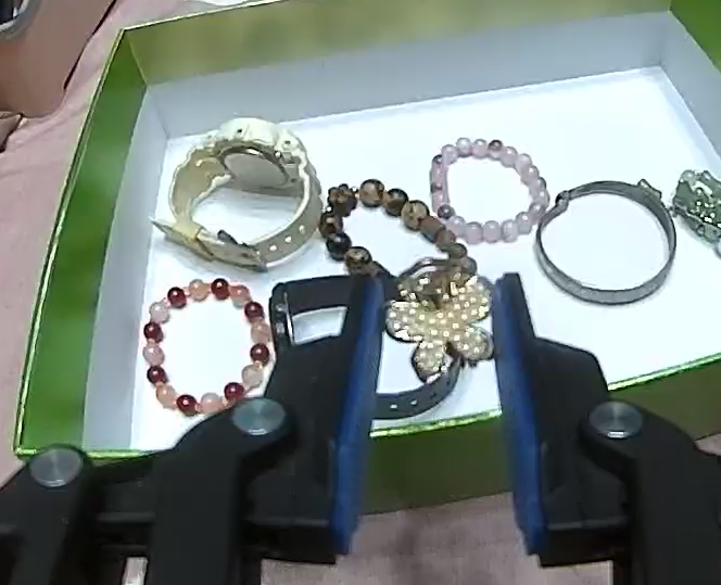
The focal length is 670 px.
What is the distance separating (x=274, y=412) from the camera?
8.9 centimetres

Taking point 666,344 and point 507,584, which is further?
point 666,344

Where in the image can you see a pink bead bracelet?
(489, 183)

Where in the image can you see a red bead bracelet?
(206, 346)

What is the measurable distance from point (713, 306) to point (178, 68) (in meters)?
0.264

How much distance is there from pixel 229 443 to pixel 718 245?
9.42 inches

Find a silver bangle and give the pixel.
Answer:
(605, 243)

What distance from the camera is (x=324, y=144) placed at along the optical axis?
32.2 centimetres

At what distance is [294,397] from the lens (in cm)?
9.7

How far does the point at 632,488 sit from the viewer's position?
74 millimetres

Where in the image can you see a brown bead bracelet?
(380, 211)

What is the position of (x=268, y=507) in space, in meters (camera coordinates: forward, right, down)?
(0.079, -0.011, 0.027)

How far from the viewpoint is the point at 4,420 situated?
25.8 centimetres

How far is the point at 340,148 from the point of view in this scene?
1.049 ft

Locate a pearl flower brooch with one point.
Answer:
[440, 325]

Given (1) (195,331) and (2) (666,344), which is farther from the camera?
(1) (195,331)

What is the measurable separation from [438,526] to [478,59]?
0.219 metres

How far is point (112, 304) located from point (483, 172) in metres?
0.173

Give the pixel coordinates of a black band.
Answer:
[310, 303]

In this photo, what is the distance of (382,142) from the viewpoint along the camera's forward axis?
0.318m

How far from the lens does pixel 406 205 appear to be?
0.284 meters

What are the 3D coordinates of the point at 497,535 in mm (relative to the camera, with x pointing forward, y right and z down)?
(213, 43, 84)

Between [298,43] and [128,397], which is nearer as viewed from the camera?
[128,397]
